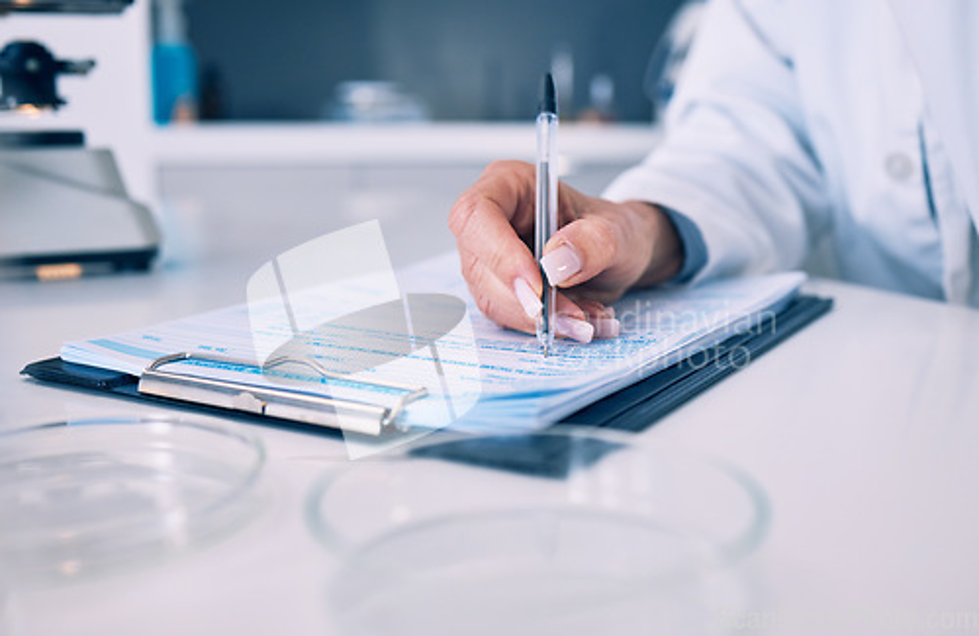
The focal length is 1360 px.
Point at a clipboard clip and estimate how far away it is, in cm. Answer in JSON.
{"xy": [277, 396], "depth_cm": 57.0}
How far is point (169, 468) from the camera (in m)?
0.523
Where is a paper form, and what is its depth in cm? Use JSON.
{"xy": [478, 372], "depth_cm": 60.0}
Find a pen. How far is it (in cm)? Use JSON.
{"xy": [547, 204], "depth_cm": 64.8}
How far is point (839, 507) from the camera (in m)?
0.510
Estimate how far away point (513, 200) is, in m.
0.746
